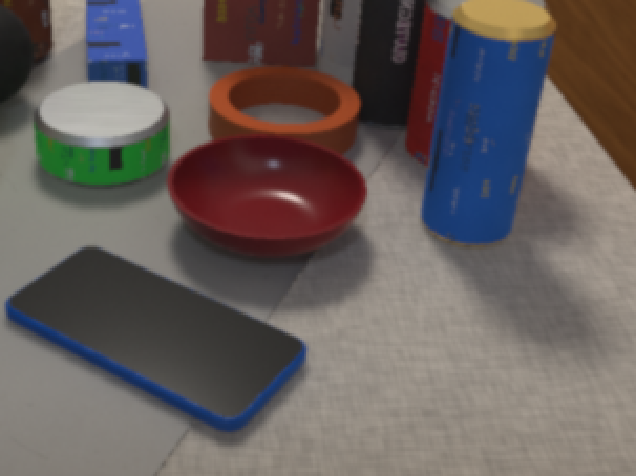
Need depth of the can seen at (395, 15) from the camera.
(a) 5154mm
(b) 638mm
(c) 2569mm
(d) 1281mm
b
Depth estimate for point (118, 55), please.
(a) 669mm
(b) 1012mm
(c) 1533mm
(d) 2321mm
a
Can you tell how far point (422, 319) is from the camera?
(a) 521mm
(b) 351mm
a
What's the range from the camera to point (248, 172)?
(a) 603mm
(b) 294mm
a
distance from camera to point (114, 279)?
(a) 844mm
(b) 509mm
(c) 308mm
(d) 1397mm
b
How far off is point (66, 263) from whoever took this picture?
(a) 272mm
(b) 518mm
b
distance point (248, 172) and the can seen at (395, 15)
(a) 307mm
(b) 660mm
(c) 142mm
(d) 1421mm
c
